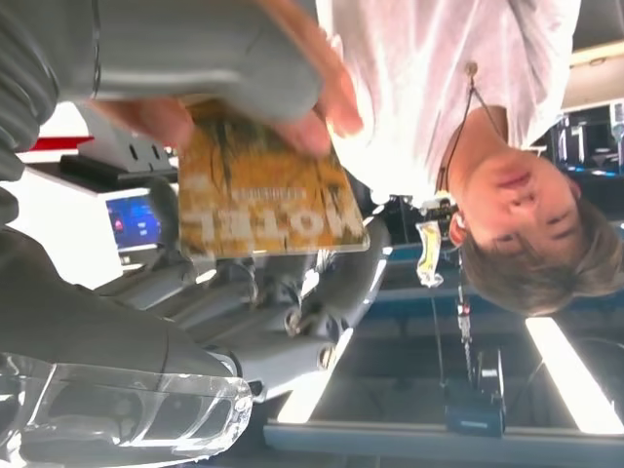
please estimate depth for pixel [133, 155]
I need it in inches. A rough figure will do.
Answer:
It's roughly 51 in from the lens.
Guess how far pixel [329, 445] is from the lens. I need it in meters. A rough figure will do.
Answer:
Close to 2.20 m.
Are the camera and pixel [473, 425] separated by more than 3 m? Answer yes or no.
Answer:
no
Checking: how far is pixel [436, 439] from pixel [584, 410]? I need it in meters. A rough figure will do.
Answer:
That's roughly 0.67 m.
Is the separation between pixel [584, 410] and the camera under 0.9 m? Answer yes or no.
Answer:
no
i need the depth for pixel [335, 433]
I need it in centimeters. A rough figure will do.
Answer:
About 218 cm from the camera.
